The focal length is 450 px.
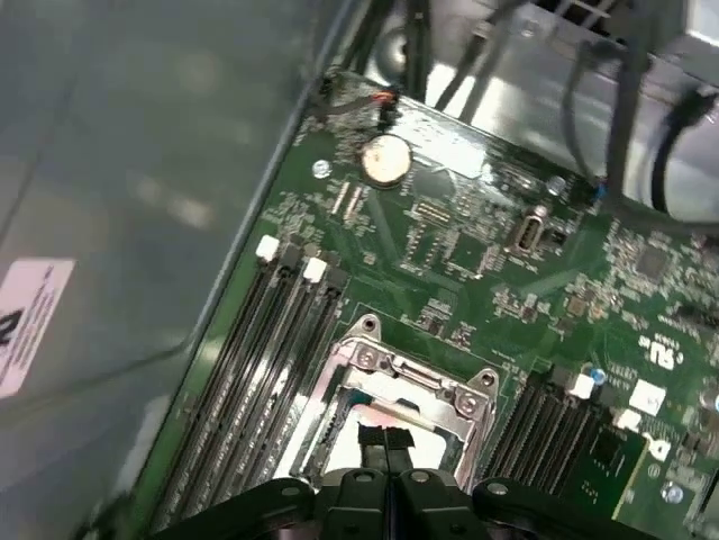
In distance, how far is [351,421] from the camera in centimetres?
18.4

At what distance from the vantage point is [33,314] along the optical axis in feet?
0.280

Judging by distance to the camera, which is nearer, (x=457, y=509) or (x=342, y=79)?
(x=457, y=509)

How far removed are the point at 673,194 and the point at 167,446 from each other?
255 millimetres

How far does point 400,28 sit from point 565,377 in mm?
171

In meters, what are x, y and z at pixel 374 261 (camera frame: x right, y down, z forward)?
(0.007, -0.006, 0.193)

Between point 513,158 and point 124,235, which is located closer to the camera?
point 124,235

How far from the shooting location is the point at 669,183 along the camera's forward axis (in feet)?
0.669

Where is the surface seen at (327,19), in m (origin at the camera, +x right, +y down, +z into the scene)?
(-0.012, -0.100, 0.172)

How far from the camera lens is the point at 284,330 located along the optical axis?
0.191m

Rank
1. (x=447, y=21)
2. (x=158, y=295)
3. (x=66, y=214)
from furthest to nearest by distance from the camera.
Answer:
(x=447, y=21), (x=158, y=295), (x=66, y=214)

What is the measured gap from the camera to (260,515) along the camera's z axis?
9.8 centimetres

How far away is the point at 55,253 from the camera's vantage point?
84 millimetres

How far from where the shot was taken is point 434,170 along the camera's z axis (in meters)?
0.192

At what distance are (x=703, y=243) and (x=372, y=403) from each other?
0.521 ft

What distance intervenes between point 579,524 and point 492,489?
21 mm

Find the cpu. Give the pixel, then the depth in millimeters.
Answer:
(375, 415), 184 millimeters

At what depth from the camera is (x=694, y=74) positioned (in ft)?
0.397
